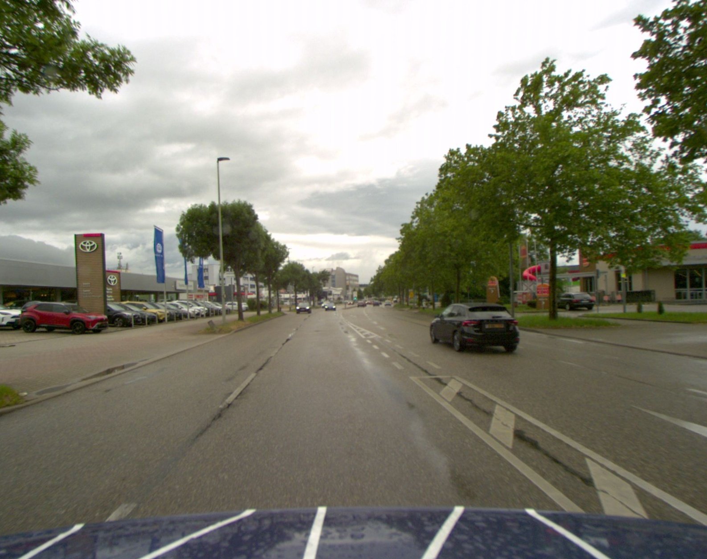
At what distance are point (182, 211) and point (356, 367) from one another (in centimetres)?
2053

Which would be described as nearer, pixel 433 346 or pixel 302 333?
pixel 433 346

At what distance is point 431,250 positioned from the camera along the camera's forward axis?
3422cm

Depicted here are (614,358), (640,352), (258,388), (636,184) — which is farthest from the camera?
(636,184)

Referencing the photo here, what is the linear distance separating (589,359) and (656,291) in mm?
34615

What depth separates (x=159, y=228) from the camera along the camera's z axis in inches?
1133

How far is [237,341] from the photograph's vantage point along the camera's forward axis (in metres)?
17.4

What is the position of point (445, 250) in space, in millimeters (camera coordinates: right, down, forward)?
(7400, -2326, 34339)

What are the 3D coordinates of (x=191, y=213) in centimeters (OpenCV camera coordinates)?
(-1060, -424, 2583)

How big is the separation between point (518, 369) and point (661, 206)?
13.8m

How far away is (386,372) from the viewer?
9.28 metres

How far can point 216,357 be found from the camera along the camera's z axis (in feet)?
41.5

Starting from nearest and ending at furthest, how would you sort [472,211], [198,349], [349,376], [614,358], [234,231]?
[349,376] → [614,358] → [198,349] → [472,211] → [234,231]

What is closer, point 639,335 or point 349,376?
point 349,376

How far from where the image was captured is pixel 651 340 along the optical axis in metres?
14.9

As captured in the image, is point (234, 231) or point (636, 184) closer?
point (636, 184)

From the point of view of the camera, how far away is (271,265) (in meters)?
43.1

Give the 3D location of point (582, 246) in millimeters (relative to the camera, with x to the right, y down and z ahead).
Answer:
(9394, -1306, 17763)

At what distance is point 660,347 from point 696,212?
9765 millimetres

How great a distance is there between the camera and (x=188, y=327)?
82.2ft

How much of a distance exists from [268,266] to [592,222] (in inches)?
1238

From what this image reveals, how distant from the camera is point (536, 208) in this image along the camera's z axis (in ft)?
57.9

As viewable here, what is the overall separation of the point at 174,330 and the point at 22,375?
1387cm
